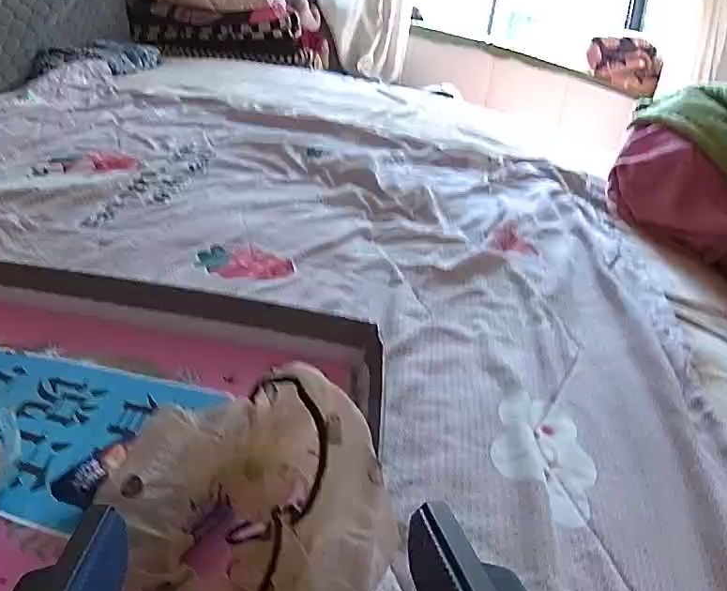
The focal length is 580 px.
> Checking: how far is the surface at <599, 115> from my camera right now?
~2739 mm
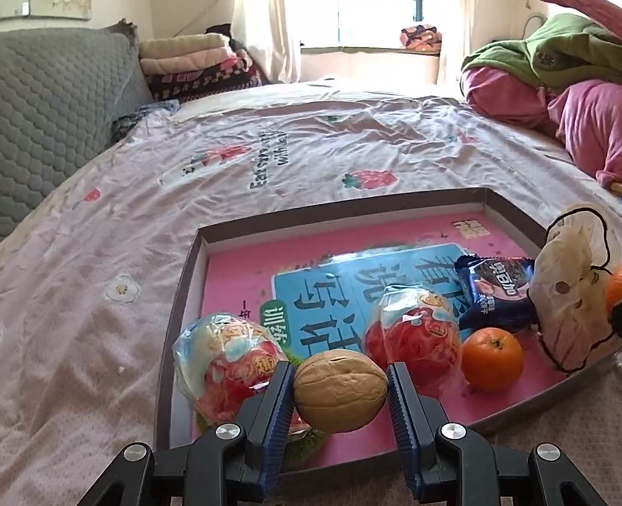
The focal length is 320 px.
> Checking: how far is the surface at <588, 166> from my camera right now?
~467 mm
